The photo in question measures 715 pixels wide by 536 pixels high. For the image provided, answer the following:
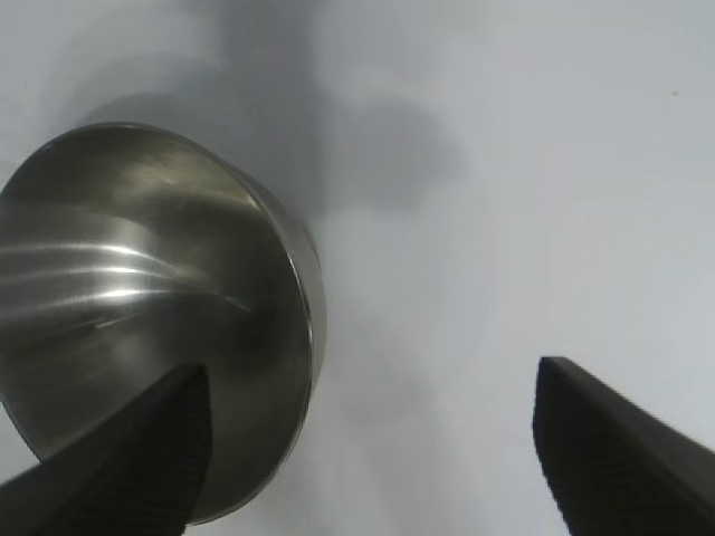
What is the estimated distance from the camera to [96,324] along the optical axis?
1.153 ft

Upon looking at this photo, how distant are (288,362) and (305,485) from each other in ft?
0.260

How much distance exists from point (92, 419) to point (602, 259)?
0.296 meters

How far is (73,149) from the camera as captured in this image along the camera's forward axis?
0.284m

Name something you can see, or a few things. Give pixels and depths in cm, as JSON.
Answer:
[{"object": "bowl", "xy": [145, 290], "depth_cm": 36.6}]

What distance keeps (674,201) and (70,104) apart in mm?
364

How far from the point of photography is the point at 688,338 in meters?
0.291

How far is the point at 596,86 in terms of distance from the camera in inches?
11.50

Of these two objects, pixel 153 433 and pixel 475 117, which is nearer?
pixel 153 433

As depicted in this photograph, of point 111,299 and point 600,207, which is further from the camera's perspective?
point 111,299

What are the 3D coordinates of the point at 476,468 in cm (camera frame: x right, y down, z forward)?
(6.5, 12.1, 32.6)

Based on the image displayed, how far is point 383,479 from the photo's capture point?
0.341 meters

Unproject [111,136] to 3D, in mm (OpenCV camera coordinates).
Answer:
(-122, -58, 281)

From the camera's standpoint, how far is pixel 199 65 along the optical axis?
0.351 m

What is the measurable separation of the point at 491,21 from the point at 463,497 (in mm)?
263

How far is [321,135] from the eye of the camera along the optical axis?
33.4cm

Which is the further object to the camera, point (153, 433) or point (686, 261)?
point (686, 261)

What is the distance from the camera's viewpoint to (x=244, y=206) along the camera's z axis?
0.346 m
